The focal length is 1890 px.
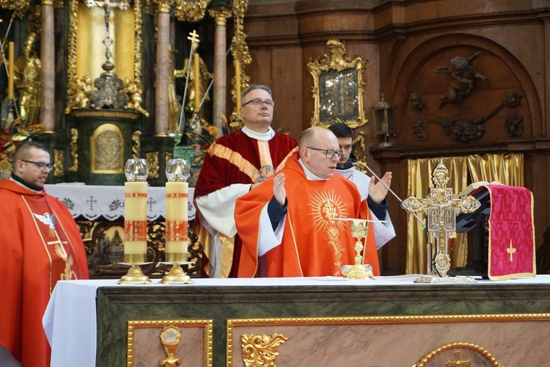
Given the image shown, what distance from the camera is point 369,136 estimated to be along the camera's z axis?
22734mm

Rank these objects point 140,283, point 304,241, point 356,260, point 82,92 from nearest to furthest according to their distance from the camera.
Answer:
point 140,283 < point 356,260 < point 304,241 < point 82,92

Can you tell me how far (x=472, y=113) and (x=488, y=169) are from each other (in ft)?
2.67

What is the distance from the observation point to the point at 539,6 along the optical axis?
20.6m

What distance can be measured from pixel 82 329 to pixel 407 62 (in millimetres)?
14714

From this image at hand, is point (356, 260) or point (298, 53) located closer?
point (356, 260)

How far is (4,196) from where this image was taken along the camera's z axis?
1291 centimetres

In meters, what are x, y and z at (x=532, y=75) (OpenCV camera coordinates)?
(2.82, -1.19, 20.73)

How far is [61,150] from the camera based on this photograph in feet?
67.5

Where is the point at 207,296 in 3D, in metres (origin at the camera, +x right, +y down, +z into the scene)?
(-0.28, 0.47, 7.84)

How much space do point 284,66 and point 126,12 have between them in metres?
2.98

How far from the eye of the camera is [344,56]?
75.8 ft

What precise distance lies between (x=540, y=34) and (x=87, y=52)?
4994 millimetres

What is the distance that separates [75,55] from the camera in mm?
20797

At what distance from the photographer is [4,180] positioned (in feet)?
43.0

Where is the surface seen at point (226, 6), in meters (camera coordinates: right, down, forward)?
(-0.57, -2.10, 22.52)

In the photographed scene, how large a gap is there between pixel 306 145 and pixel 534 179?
9690 millimetres

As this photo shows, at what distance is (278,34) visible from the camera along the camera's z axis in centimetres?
2366

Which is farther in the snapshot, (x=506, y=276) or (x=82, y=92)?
(x=82, y=92)

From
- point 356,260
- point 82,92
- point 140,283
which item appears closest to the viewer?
point 140,283

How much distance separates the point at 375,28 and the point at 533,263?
44.7ft

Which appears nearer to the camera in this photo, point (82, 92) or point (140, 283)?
point (140, 283)

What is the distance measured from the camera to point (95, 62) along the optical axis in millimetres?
20953
